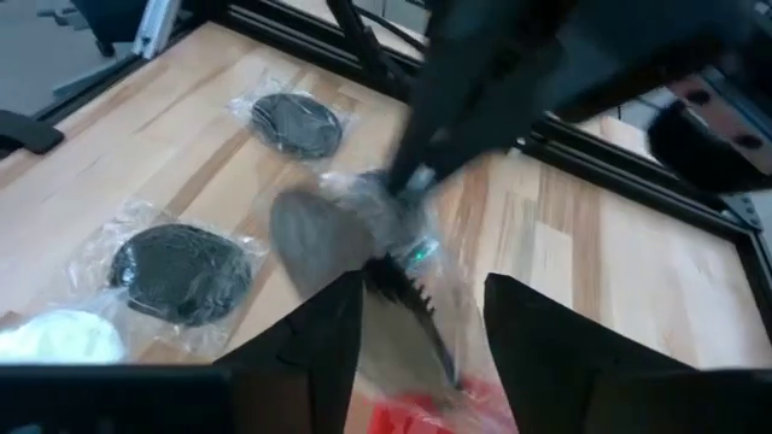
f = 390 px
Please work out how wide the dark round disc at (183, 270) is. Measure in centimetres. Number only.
9.8

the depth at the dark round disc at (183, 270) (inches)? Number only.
11.3

